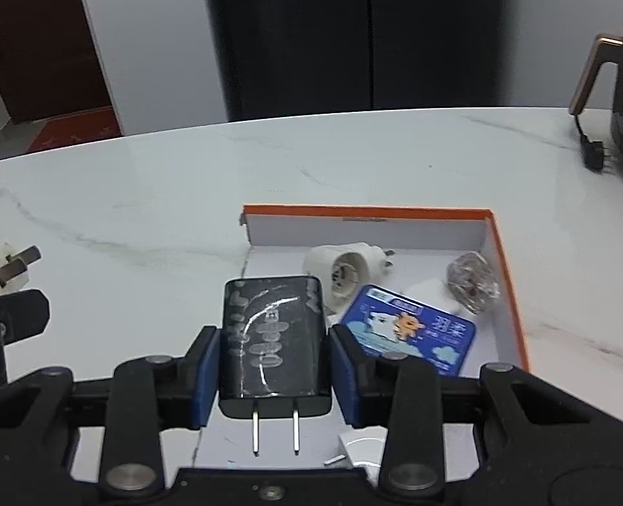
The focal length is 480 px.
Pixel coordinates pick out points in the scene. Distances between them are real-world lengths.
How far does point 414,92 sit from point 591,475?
1497mm

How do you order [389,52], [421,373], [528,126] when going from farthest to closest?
[389,52] → [528,126] → [421,373]

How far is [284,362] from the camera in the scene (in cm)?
13.0

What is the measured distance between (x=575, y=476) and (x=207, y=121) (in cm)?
148.8

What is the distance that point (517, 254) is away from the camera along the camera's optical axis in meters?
0.44

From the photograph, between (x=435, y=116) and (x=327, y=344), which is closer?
(x=327, y=344)

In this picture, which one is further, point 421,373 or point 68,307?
point 68,307

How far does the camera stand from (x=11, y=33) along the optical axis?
6.267 feet

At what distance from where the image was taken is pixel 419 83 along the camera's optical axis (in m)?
1.41

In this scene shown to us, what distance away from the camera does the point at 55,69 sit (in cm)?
207.7

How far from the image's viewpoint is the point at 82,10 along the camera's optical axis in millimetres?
1883

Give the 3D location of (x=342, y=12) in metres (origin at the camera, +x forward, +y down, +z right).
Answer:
(1.238, -0.671, 0.096)

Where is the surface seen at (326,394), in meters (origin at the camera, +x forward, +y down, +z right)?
(0.125, 0.038, 0.004)

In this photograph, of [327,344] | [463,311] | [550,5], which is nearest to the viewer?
[327,344]

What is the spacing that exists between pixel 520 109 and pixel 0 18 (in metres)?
2.41

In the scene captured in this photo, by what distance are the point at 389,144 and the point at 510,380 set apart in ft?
1.74

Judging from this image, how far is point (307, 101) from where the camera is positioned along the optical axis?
4.696 ft

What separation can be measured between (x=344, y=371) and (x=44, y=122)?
2693 millimetres

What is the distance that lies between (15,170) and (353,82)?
1.04 m

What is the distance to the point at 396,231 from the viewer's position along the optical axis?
0.44 metres

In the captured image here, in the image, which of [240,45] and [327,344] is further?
[240,45]

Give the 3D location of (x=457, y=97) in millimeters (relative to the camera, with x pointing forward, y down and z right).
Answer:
(1444, -487, 475)

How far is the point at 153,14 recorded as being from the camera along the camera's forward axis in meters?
1.17
